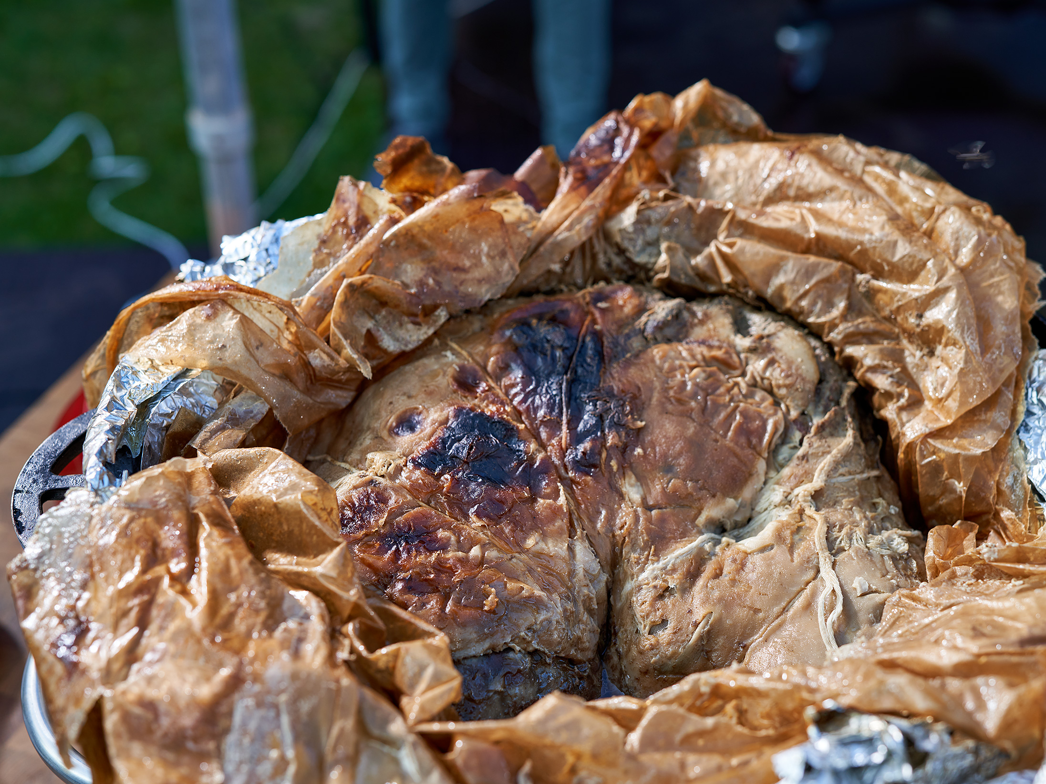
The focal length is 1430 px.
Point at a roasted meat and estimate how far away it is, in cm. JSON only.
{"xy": [619, 495], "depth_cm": 57.6}
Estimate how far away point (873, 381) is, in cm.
62.1
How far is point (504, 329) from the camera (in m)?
0.617
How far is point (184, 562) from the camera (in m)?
0.486
